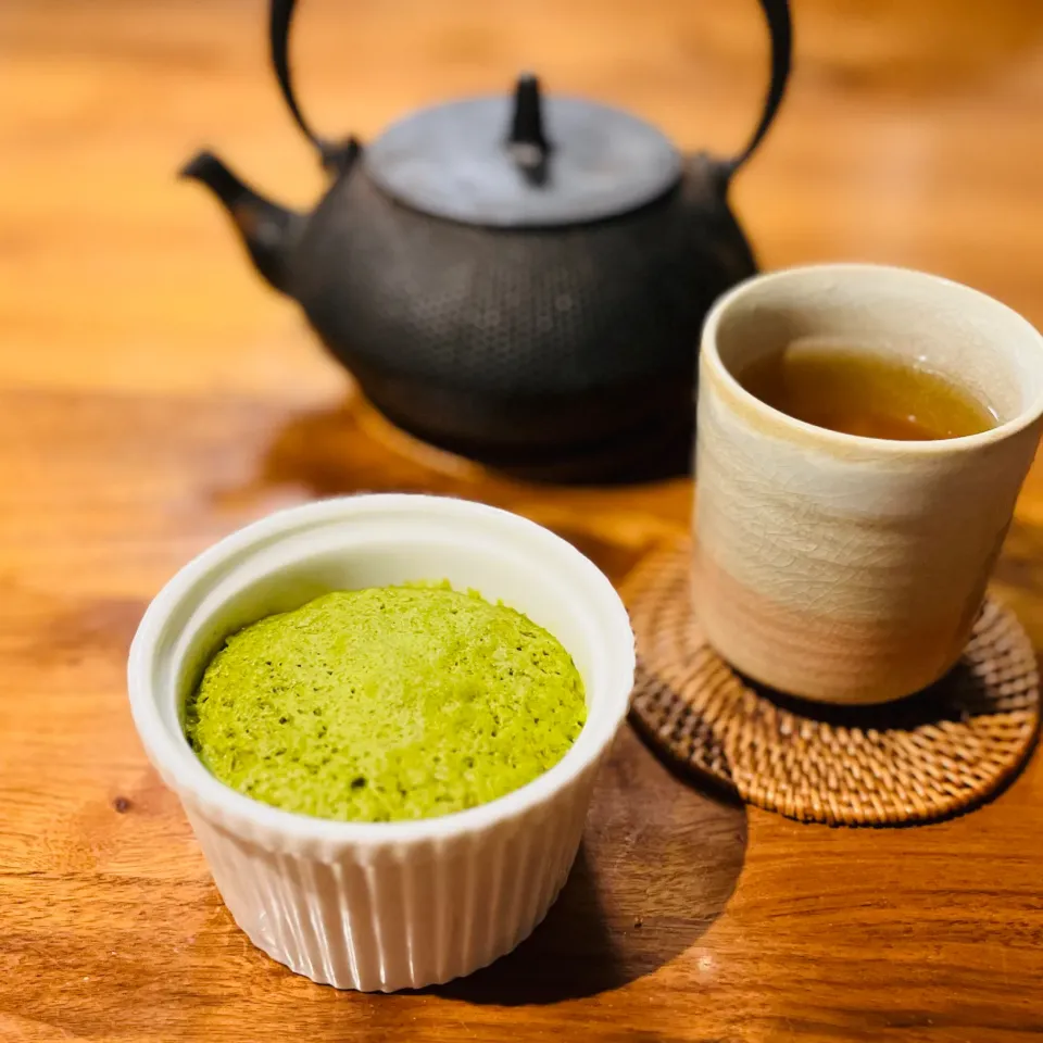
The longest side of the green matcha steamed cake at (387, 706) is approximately seventy-four millimetres.
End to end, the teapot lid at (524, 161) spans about seventy-nine millimetres.
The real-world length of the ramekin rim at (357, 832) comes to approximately eighty-eight millimetres.
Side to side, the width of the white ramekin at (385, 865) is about ninety-two millimetres.
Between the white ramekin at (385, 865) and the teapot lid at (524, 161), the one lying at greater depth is the teapot lid.
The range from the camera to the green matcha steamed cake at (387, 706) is three hundred ten millimetres.
